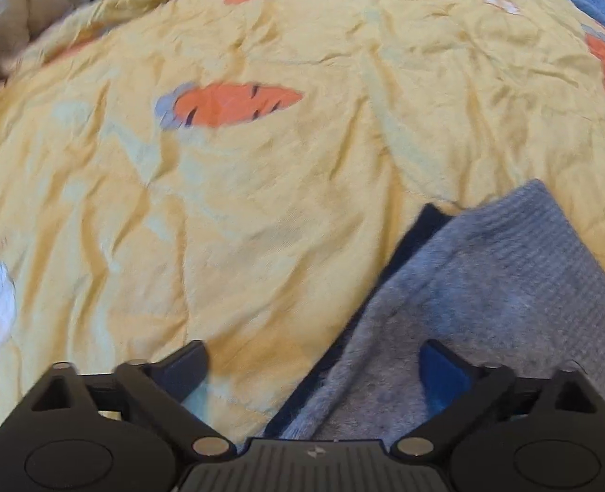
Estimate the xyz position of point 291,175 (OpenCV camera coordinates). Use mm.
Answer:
(-7, -41, 197)

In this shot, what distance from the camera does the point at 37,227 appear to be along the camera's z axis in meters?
0.20

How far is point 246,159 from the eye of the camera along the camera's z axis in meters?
0.20

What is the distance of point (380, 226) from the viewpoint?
0.18m

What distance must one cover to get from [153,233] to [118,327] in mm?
57

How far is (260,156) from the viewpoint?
20.5 cm

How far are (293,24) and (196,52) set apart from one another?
8.9 centimetres

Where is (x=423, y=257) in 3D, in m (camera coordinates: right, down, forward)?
(0.055, 0.005, 0.153)

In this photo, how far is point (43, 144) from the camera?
0.24 meters

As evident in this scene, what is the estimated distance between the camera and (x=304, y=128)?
0.21 m

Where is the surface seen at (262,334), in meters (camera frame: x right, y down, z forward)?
(-0.019, 0.042, 0.165)

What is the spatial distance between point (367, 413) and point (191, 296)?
4.19 inches

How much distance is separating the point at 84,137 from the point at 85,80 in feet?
0.31

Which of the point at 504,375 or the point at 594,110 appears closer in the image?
the point at 504,375

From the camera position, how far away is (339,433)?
0.12 metres

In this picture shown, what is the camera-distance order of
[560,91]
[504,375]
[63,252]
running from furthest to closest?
[560,91]
[63,252]
[504,375]

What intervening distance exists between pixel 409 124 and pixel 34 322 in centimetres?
27.7

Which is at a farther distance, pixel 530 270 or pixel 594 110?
pixel 594 110

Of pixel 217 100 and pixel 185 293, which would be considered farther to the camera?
pixel 217 100

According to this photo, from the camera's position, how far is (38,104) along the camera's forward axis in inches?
10.44

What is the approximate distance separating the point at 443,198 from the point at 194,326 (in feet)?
0.50

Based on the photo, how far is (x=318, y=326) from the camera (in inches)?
6.47

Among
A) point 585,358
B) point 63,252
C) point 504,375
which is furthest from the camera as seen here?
point 63,252
